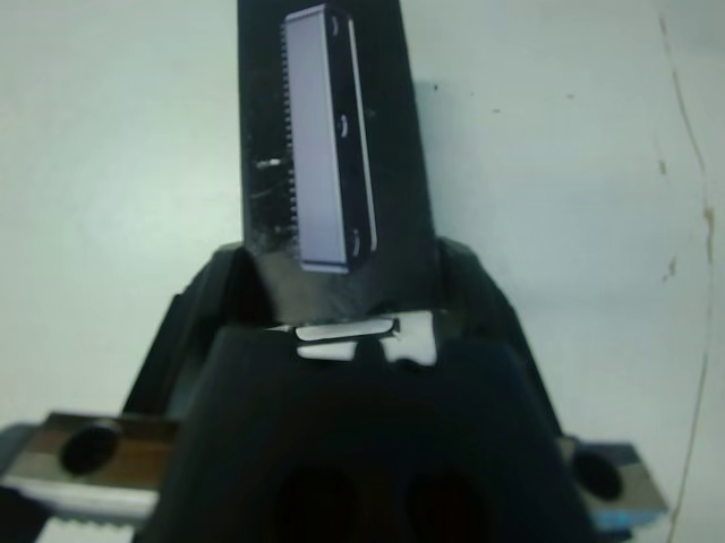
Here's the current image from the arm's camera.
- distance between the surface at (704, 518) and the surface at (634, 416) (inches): 2.9
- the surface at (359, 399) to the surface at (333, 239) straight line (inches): 2.2
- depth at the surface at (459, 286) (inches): 3.5
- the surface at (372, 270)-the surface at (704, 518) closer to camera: surface at (372, 270)
